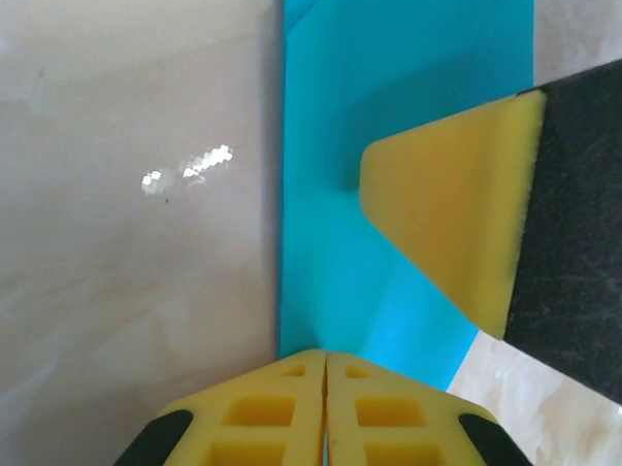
Prompt: aligned with the sheet seen at <340, 229> within 10 mm? Answer in JSON.
Response: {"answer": false}

Prompt: How far off is the sheet seen at <340, 229> from whoever took this picture in millimeters? Answer in JSON.
Response: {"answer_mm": 93}

